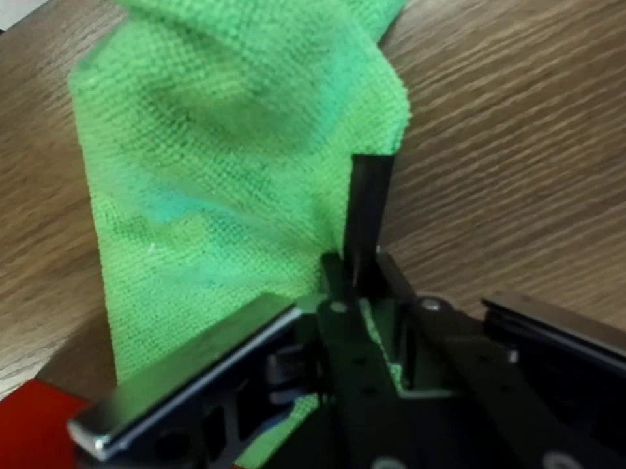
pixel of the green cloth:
(230,130)
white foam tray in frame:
No.
